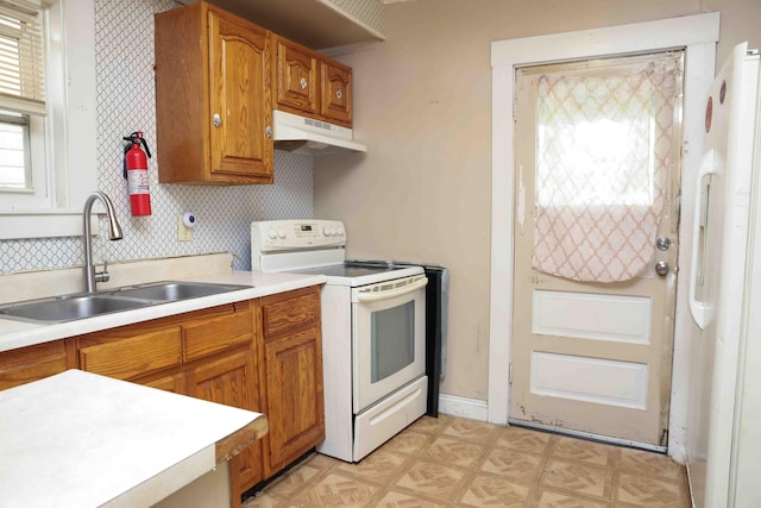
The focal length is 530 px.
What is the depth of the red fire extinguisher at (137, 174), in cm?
222.7
